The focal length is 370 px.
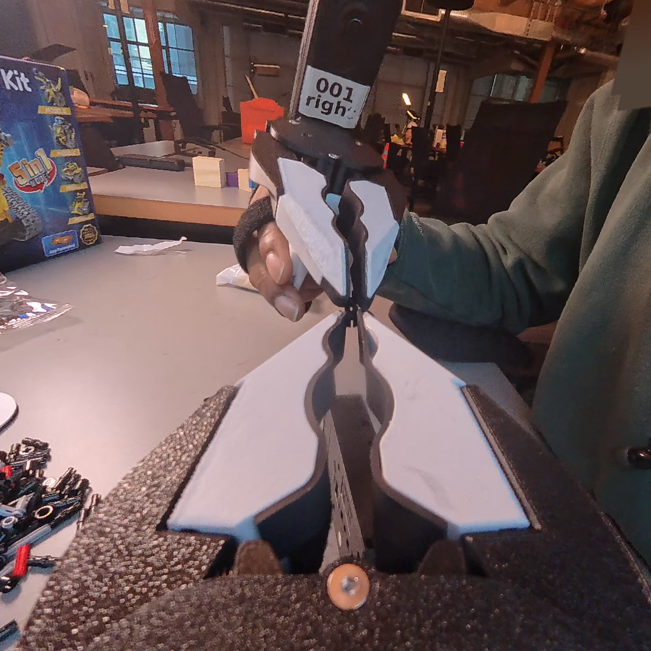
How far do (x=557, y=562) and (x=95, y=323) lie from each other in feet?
1.488

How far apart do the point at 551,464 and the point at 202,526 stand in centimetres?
6.9

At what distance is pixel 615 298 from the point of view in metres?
0.233

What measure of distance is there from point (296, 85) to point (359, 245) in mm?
136

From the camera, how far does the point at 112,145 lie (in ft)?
12.385

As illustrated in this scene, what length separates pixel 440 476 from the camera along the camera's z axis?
69 millimetres

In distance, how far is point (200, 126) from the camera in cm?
307.2

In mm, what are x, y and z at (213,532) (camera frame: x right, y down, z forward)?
(-19, 36, 62)

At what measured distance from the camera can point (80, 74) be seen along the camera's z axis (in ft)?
14.634

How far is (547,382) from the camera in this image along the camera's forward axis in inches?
10.88

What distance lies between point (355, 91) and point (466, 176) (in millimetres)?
1314

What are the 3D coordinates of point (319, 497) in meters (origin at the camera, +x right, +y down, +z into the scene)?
(-0.001, 0.033, 0.068)

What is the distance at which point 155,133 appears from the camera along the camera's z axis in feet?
15.702

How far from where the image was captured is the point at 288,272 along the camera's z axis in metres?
0.190

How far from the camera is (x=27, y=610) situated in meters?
0.172

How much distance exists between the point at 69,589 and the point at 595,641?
7.6 centimetres

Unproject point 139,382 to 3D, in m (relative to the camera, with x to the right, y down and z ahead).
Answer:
(-0.155, 0.051, 0.325)
